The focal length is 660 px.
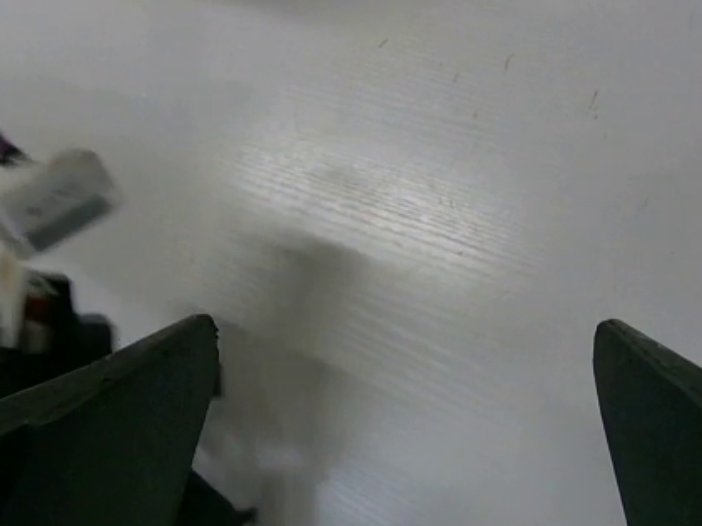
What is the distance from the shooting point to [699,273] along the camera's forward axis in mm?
272

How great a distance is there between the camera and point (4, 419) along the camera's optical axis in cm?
9.3

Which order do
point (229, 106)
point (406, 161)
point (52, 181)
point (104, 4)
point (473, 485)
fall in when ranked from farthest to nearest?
point (104, 4) > point (229, 106) > point (406, 161) > point (473, 485) > point (52, 181)

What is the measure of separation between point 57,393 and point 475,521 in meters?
0.246

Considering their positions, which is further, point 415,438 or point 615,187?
point 415,438

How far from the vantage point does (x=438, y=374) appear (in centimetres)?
31.7

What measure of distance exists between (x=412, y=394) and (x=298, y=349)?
0.217 feet

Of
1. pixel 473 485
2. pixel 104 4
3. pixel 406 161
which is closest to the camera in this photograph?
pixel 473 485

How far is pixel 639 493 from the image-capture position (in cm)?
11.3

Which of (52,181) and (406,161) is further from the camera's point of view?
(406,161)

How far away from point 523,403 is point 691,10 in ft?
0.648

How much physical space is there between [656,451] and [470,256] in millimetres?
214

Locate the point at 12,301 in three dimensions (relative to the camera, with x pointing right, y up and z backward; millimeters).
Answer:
(-128, -14, -265)

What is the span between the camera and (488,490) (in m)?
0.302

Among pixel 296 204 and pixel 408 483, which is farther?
pixel 296 204

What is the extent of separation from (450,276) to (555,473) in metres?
0.103

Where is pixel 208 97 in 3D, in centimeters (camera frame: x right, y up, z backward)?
(-8.1, 9.5, -38.7)

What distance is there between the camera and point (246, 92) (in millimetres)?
376

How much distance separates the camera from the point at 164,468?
0.418ft

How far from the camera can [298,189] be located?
1.173 feet

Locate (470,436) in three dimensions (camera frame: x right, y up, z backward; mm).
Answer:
(57, -82, -308)

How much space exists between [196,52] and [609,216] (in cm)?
25.4

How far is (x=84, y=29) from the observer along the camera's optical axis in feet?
1.410
